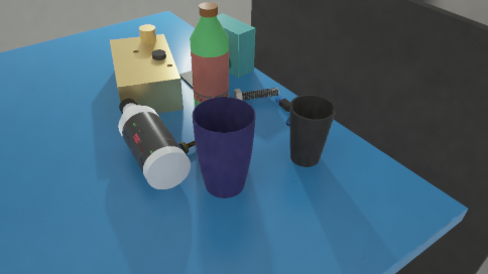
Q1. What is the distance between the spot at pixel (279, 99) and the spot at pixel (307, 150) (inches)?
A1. 7.2 in

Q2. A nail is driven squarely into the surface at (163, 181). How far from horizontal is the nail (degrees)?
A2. 0°

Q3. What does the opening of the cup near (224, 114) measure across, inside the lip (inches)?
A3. 3.1 in

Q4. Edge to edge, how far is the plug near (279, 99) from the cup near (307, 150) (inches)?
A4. 4.0 in

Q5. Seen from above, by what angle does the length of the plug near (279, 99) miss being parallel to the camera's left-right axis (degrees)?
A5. 58°

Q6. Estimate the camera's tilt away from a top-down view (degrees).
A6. 52°

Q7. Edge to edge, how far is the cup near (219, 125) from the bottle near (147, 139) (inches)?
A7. 0.6 in

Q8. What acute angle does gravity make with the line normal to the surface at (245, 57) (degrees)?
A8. 90°

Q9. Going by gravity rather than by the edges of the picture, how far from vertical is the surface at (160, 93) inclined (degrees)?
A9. 0°

